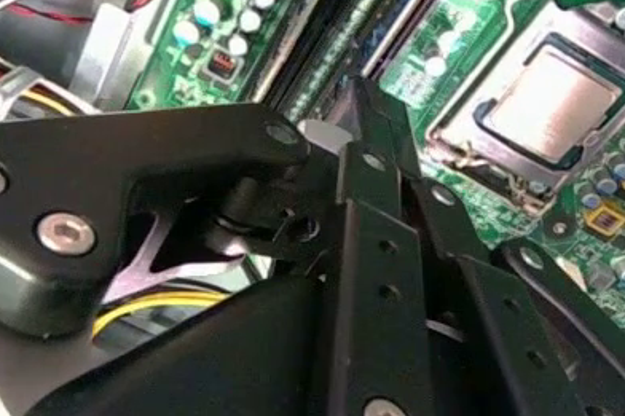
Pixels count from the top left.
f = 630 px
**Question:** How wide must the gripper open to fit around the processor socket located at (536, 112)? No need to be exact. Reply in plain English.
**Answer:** A grasp on the processor socket located at (536, 112) requires a jaw opening of about 7cm.

